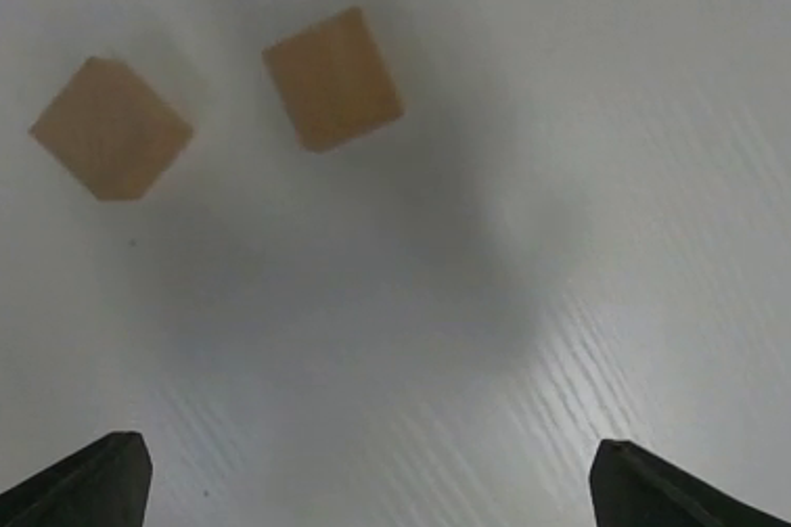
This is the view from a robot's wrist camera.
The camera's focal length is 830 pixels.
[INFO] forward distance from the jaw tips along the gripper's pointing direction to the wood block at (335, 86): 4.8 inches
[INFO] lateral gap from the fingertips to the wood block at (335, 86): Left by 0.3 inches
